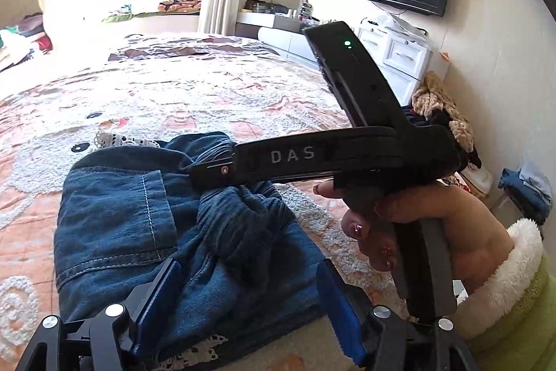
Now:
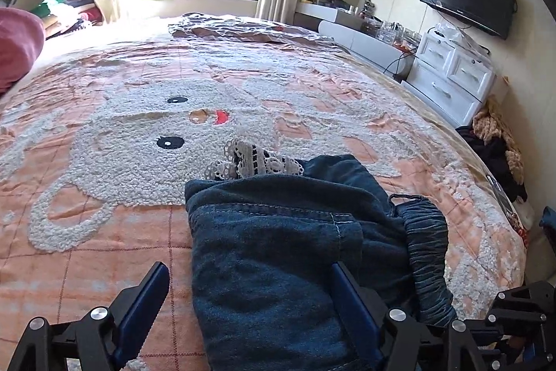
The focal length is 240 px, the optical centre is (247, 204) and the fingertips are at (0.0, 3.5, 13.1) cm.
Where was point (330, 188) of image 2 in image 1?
[147, 150]
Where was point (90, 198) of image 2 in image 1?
[21, 193]
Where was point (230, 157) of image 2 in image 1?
[98, 145]
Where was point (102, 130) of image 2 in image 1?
[35, 146]
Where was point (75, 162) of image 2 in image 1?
[15, 171]
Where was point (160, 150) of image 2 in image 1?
[72, 153]
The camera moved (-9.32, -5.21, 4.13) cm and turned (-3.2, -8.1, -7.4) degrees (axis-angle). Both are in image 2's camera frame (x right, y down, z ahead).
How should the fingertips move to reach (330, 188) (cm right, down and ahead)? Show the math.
Same point in image 1: (147, 150)
Lens distortion: too large to triangulate
Depth ≈ 14.0 cm
Right of the camera ≈ 5.1 cm
Down from the camera ≈ -1.0 cm
Offset = (right, down, depth) - fingertips = (5.1, -1.0, 14.0) - (0.0, 3.5, 13.1) = (5.1, -4.5, 0.9) cm
Is that point where the fingertips would close? no
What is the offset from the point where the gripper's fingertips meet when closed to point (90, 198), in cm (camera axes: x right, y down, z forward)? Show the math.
Same point in image 1: (21, 193)
Lens distortion: too large to triangulate
Depth ≈ 18.1 cm
Right of the camera ≈ -14.0 cm
Down from the camera ≈ -0.5 cm
Offset = (right, down, depth) - fingertips = (-14.0, -0.5, 18.1) - (0.0, 3.5, 13.1) = (-14.0, -4.0, 5.0) cm
Is that point where the fingertips would close? no
